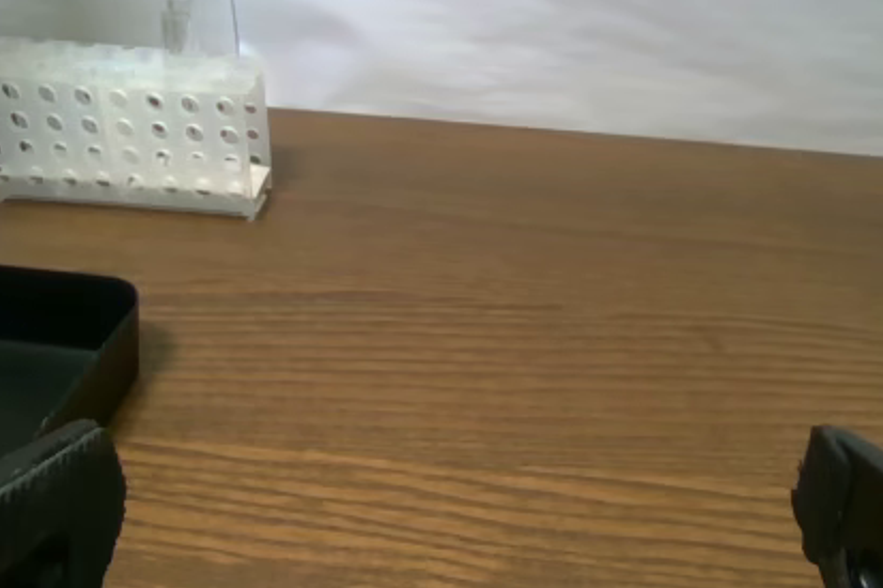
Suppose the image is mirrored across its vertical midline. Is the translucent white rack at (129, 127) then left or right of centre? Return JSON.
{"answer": "right"}
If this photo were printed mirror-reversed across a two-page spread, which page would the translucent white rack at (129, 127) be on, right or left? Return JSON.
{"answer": "right"}
